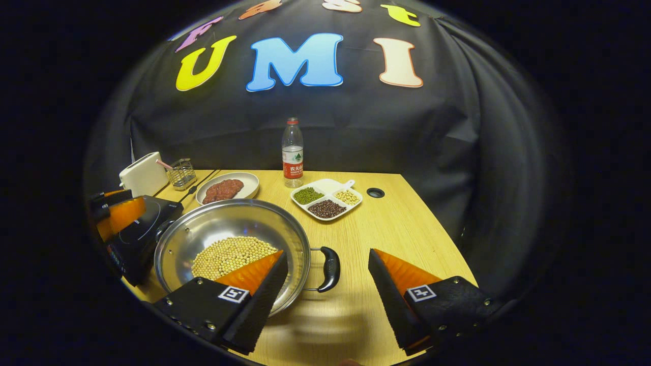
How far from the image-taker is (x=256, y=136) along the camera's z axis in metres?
0.537

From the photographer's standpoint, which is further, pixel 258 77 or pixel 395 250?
pixel 258 77

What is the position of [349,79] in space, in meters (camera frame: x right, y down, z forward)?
(0.076, -0.401, 0.422)

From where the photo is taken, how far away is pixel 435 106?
1.389ft

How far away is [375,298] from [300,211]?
279mm

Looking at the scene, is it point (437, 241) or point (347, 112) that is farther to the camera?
point (347, 112)

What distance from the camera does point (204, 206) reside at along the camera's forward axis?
0.880ft

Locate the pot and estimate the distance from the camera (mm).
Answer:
[228, 221], 281 mm

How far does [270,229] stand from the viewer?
0.902 feet

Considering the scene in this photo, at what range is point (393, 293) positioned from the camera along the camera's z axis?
0.245 ft

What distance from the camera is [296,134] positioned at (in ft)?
1.389

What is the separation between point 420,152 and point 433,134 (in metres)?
0.092

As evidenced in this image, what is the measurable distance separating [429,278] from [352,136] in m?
0.520

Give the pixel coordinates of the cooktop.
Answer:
[143,224]

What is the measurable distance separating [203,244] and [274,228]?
0.159 meters

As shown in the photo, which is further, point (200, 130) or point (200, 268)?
point (200, 130)

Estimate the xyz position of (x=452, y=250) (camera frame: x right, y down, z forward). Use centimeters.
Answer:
(27.5, 15.7, 25.1)

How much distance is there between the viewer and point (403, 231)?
0.323m

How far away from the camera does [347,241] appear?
0.304 m
